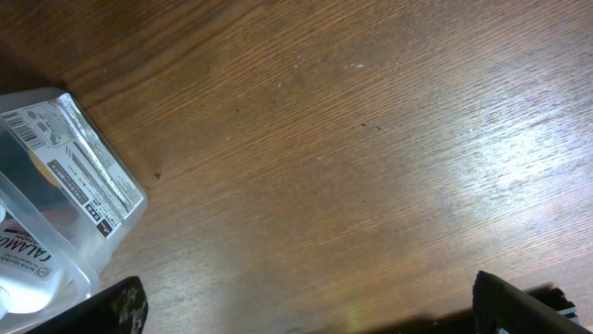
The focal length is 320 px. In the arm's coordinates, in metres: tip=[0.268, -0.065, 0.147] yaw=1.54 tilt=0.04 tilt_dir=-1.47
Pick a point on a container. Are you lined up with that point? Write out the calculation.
Container: pixel (65, 201)
Where the gripper would land: (307, 134)
Error right in the image ≈ -0.142 m
Error up in the image ≈ -0.022 m
Image right, in the arm's axes = (cos(yaw), sin(yaw)) = (cos(1.54), sin(1.54)) = (0.031, 1.000)
Image up, in the arm's axes = (-sin(yaw), cos(yaw)) = (-1.000, 0.031)
Move = error right × image right + error up × image up = -0.142 × (0.031, 1.000) + (-0.022) × (-1.000, 0.031) = (0.018, -0.143) m
Goal = tip + move = (0.268, -0.065) + (0.018, -0.143) = (0.286, -0.208) m
Length of the move = √(0.018² + (-0.143)²) = 0.144 m
Lined up (within 0.02 m)? 0.144 ≥ 0.02, so no
